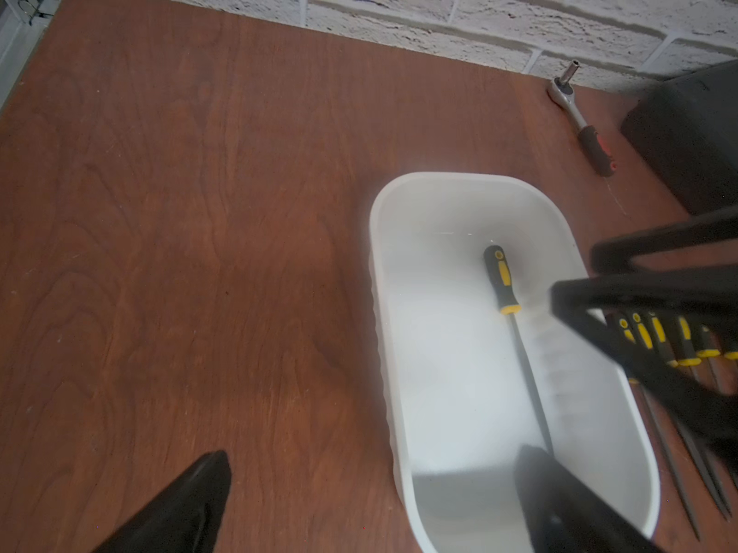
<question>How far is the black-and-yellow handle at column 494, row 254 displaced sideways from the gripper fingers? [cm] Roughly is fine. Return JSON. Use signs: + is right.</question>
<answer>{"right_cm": 11}</answer>
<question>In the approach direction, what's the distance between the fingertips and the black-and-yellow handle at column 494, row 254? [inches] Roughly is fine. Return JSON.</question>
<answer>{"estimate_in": 8}</answer>
